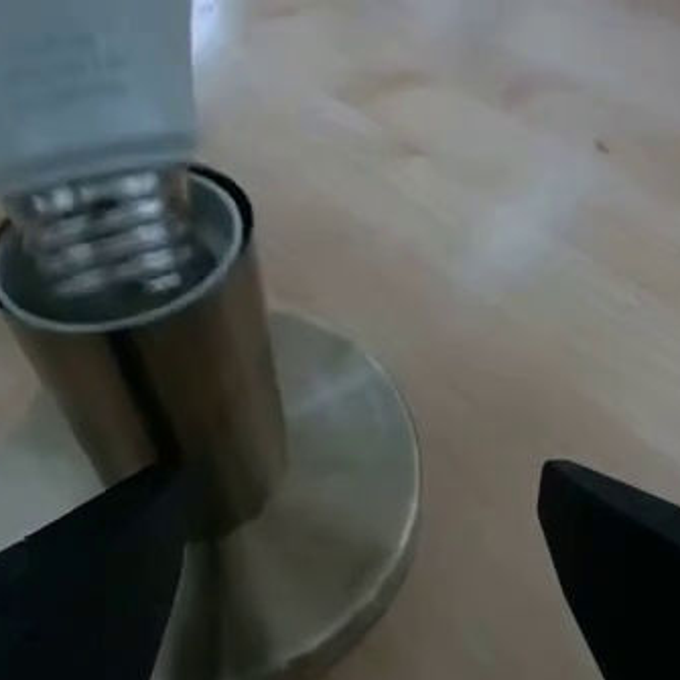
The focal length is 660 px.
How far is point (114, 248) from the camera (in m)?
0.09
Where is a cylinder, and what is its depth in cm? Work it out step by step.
Position in the image: (159, 376)
Edges: (54, 397), (266, 336)
Size in pixels = sqrt((266 - 54)**2 + (397 - 336)**2) = 221 px
Real size ~ 3.5 cm
Distance = focal length * real size / size in pixels = 660 * 3.5 / 221 = 10.5 cm
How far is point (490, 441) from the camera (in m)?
0.16
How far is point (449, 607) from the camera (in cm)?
13.6
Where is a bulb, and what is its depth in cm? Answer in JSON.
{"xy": [59, 74], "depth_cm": 8.2}
